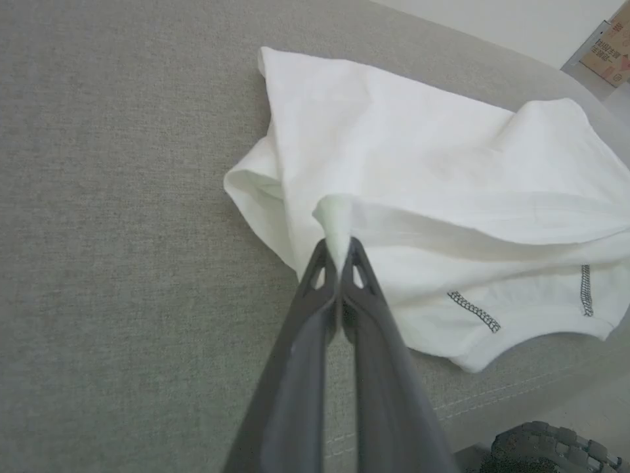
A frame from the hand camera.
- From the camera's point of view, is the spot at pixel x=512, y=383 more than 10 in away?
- No.
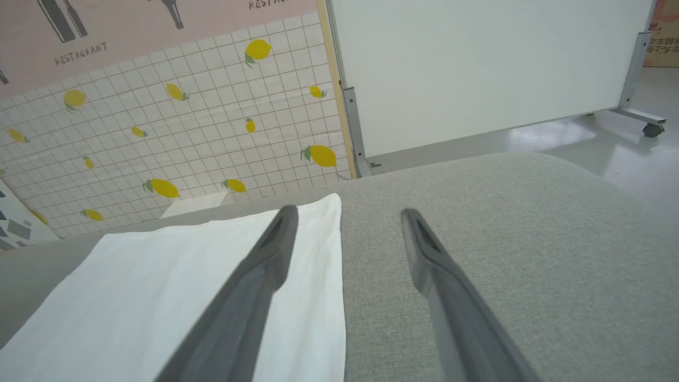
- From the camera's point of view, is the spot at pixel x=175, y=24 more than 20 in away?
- Yes.
